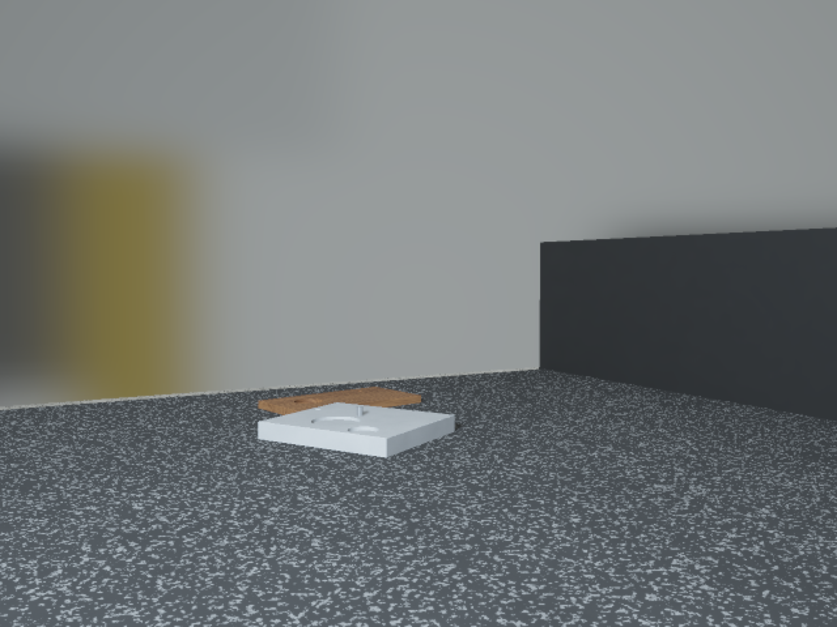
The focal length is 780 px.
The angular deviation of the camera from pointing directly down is 87°.
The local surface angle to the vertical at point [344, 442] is 0°.
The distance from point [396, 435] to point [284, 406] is 25 centimeters.
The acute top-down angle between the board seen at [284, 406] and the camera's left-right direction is 40°.
